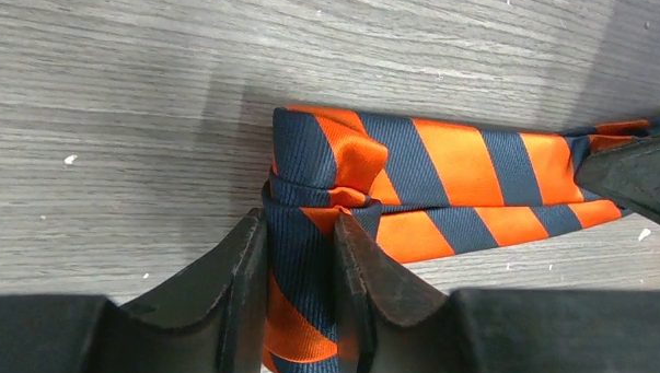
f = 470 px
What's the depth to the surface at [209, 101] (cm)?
About 14.4cm from the camera.

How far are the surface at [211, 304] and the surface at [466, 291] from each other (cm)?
Approximately 4.7cm.

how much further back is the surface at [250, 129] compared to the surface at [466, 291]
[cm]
Around 11.5cm deeper.

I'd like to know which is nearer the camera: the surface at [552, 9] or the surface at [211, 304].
The nearer one is the surface at [211, 304].

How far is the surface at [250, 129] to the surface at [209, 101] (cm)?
Close to 1.7cm.

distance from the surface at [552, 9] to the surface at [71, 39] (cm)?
Roughly 18.5cm in a straight line.

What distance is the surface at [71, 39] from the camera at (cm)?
The camera is 12.1cm from the surface at [71, 39].

